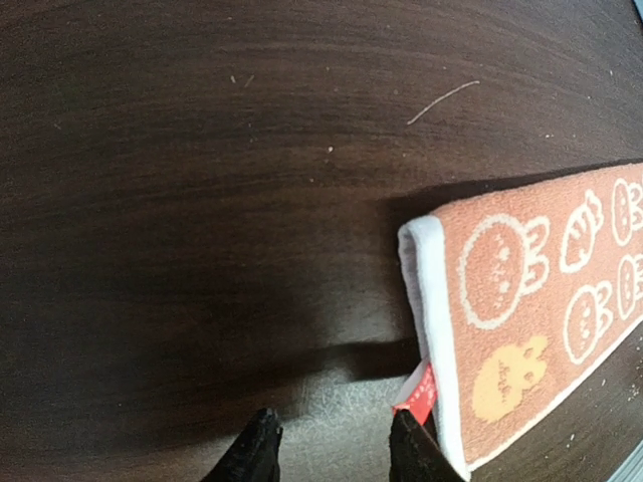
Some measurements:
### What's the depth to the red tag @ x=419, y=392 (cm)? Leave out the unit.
11.3

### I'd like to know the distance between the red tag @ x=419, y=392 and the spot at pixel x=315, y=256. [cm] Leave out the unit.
6.2

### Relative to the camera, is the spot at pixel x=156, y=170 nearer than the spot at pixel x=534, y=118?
yes

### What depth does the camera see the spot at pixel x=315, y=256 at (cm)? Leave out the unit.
11.9

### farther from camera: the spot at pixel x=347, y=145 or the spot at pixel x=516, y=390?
spot at pixel x=516, y=390

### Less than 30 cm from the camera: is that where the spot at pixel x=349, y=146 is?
yes

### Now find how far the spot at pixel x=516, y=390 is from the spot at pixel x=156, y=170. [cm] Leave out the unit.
18.6

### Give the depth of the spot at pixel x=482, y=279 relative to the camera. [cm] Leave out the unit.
13.1

